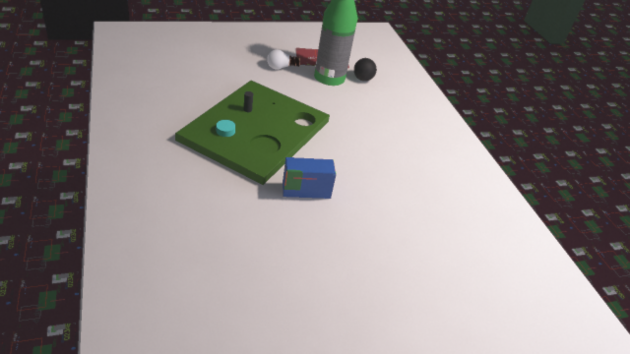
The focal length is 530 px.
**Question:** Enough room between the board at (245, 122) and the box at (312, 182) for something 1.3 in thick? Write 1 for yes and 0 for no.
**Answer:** 0

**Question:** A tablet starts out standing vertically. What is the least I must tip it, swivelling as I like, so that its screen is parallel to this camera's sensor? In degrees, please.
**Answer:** about 41°

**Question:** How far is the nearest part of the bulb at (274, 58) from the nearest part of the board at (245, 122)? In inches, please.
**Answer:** about 2.2 in

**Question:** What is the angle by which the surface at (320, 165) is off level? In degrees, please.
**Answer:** about 0°

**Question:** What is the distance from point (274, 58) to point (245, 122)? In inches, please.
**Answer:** about 6.3 in

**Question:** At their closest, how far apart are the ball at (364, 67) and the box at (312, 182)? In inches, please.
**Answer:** about 9.7 in

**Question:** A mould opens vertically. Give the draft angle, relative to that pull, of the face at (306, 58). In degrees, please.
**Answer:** about 90°

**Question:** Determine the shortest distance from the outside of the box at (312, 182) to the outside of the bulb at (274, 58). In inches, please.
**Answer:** about 9.9 in

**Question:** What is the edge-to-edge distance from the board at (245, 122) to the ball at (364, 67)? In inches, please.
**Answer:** about 4.8 in

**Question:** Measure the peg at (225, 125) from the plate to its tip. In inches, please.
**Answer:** about 0.4 in

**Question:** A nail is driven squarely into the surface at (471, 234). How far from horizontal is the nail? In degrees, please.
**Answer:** about 90°

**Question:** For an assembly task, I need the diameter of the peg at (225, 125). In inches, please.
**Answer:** about 0.9 in

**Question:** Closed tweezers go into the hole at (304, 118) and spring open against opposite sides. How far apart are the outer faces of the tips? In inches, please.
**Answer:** about 1.2 in

